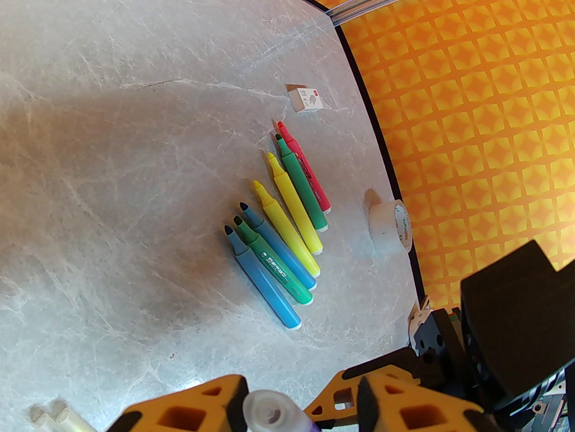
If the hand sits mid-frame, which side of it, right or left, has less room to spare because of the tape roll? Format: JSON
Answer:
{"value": "right"}
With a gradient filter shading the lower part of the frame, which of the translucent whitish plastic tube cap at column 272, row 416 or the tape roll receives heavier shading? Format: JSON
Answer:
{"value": "the translucent whitish plastic tube cap"}
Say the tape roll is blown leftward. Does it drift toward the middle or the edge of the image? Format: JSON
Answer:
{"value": "the middle"}
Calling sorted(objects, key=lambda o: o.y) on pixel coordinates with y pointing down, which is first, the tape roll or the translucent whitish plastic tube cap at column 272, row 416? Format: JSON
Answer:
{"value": "the tape roll"}
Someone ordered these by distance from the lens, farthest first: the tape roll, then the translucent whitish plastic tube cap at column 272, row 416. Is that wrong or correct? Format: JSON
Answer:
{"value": "correct"}
